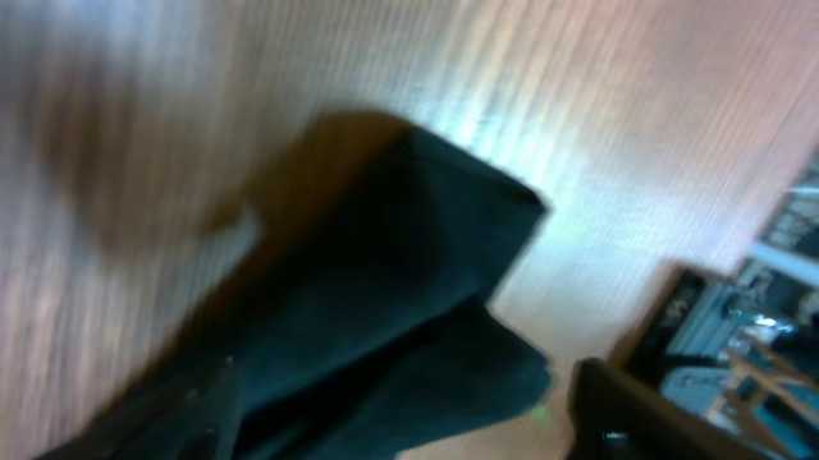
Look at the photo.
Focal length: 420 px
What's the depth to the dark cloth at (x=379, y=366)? 16.7 centimetres
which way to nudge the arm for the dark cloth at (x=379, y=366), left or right Left
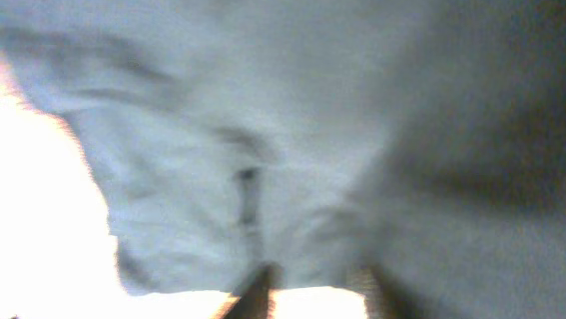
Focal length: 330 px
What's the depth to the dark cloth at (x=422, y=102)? 13.0 centimetres
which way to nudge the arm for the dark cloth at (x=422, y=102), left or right Right
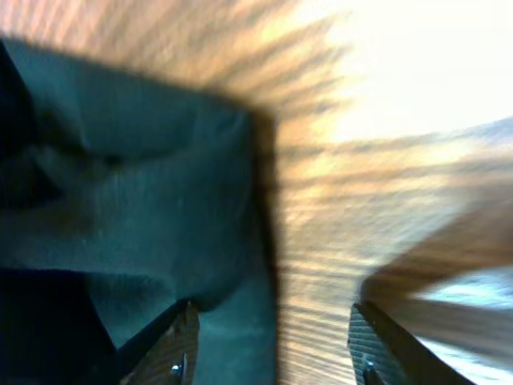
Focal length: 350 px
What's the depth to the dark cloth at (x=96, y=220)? 11.3 centimetres
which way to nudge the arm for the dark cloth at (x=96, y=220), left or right Left
